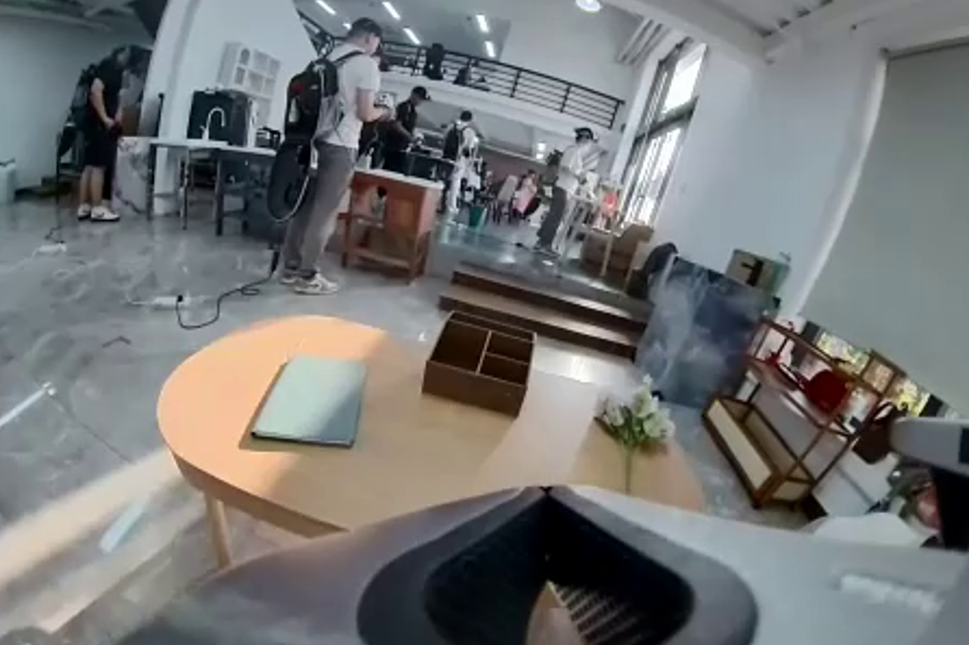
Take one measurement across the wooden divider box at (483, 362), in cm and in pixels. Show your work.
Real size ≈ 19.8 cm
Endpoints: (434, 348), (528, 375)
Size in pixels = sqrt((528 - 434)^2 + (375 - 348)^2) = 98 px
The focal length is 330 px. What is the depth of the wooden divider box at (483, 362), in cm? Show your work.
Distance from the camera = focal length * real size / size in pixels = 330 * 19.8 / 98 = 66.7 cm
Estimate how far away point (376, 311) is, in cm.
182.6
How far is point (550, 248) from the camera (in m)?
3.821
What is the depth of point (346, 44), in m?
1.339
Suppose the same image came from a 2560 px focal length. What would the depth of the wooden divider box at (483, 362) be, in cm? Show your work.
Distance from the camera = focal length * real size / size in pixels = 2560 * 19.8 / 98 = 517.2 cm
